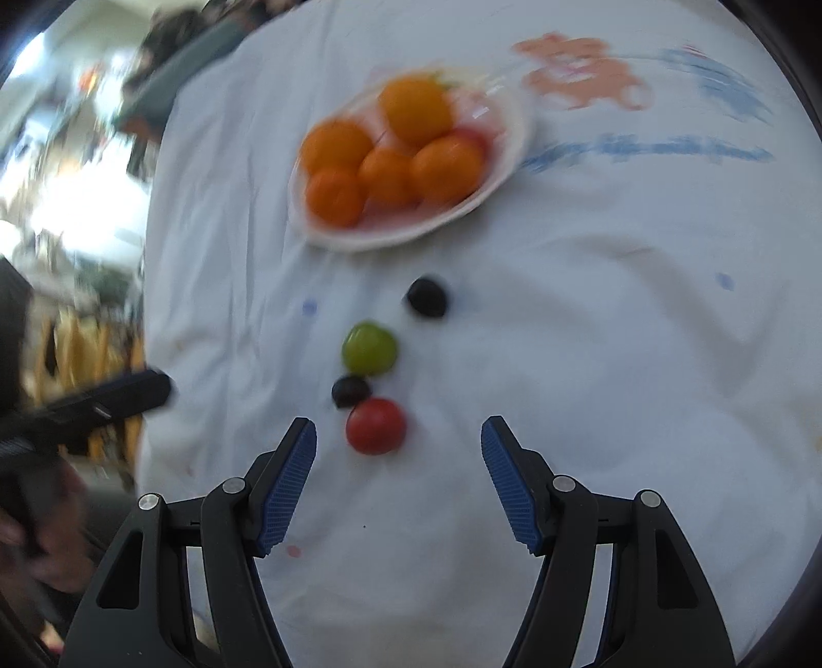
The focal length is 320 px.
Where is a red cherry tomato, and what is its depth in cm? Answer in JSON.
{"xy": [375, 425], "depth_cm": 16.1}
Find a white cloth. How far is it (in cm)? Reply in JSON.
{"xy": [635, 314], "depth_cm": 12.5}
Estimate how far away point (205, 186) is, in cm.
32.6
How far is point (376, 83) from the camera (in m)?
0.229
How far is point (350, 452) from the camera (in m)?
0.179
